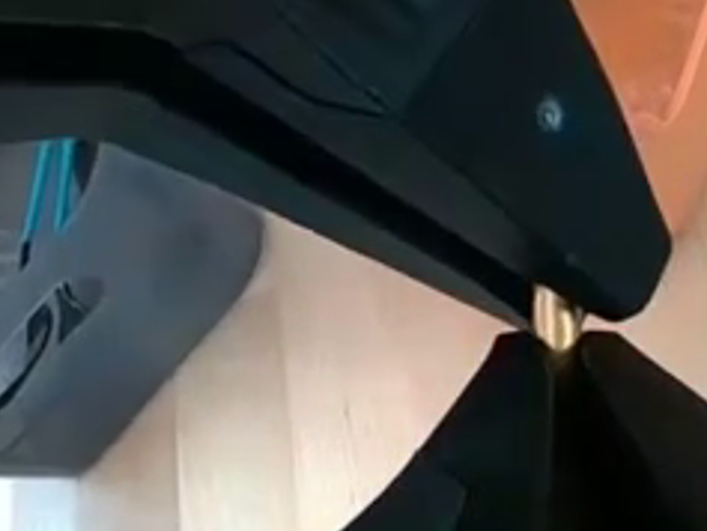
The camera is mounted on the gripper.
### Is the distance from the camera to the spot at pixel x=305, y=311 greater than the distance to the spot at pixel x=43, y=7? (Y/N)
Y

### Depth estimate for the spot at pixel x=451, y=144, please. Use m. Just the number.
0.090

### Give me the depth of the spot at pixel x=90, y=222. Use m. Just the number.
0.281

### What's the camera depth reading for the spot at pixel x=553, y=204? Use m. Just the number.
0.096

### Determine the distance from the spot at pixel x=359, y=141 to the spot at pixel x=305, y=311. Use m. Just the number.
0.231

### How far does the spot at pixel x=359, y=141 lie from the point of view of this shot? Use m. Just the number.
0.094

### Depth estimate for the spot at pixel x=613, y=156, please. Use m. Just the number.
0.097

### In three-dimensional space, how far apart are the spot at pixel x=43, y=7 and the spot at pixel x=553, y=204? Use m. Just the number.
0.052

